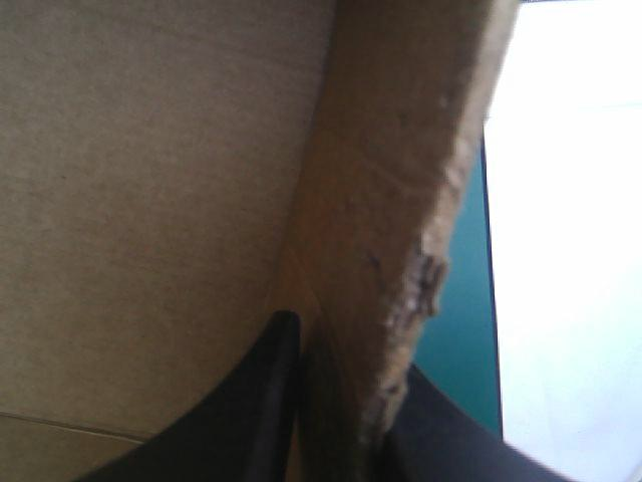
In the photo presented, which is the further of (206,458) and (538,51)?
(538,51)

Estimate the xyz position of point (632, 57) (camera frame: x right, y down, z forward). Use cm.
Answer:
(16.0, -8.2, 25.5)

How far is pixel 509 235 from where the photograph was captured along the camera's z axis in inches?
9.88

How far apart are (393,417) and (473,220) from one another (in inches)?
7.01

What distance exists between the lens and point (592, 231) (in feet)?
0.852

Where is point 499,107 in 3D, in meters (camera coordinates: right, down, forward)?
(0.088, -0.054, 0.245)

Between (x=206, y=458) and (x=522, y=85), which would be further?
(x=522, y=85)

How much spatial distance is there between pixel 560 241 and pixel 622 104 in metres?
0.077

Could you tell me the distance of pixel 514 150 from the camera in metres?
0.248

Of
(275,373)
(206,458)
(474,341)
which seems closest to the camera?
(206,458)

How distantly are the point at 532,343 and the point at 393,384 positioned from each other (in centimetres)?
20.4

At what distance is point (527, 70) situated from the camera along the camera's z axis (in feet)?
0.810

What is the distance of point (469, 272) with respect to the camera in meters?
0.241

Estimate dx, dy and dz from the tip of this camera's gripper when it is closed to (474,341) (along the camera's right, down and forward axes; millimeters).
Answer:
(74, 29, 121)

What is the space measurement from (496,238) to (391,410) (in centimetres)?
18.9

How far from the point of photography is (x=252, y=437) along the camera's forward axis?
0.226 feet

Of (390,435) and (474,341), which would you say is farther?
(474,341)

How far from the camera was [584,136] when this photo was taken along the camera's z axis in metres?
0.255

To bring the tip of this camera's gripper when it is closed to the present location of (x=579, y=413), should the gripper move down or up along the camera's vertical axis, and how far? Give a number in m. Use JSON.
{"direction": "down", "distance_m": 0.072}

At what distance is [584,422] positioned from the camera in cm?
26.7

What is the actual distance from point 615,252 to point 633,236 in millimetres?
13

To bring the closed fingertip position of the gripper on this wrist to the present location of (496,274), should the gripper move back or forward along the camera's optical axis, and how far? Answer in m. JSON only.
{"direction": "forward", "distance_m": 0.128}

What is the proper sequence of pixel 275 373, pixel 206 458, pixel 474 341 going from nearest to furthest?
pixel 206 458, pixel 275 373, pixel 474 341

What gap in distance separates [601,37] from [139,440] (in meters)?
0.287

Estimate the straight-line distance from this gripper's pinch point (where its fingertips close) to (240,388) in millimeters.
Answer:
42

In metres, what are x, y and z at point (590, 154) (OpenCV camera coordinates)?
(0.138, -0.033, 0.256)

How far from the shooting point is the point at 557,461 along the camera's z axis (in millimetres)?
265
